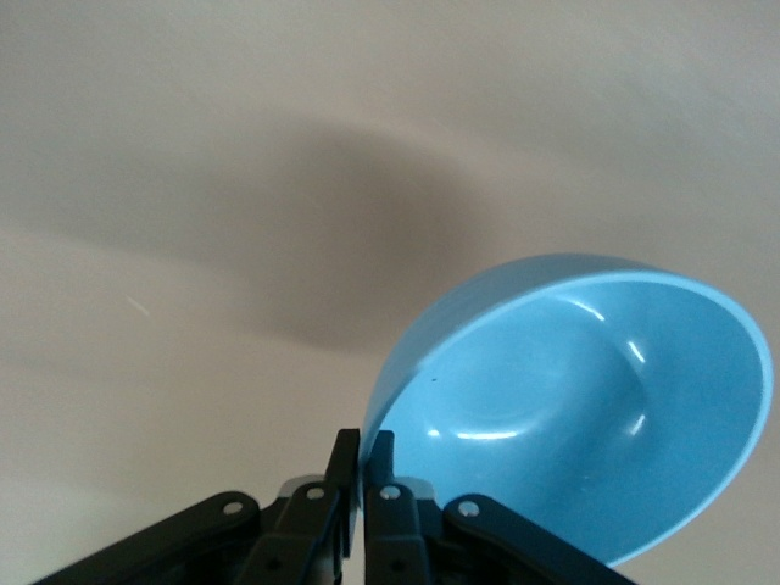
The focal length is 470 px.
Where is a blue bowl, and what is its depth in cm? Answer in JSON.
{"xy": [583, 390], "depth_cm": 18.1}
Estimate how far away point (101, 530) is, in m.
0.40
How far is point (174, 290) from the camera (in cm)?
28.4
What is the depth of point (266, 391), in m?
0.32
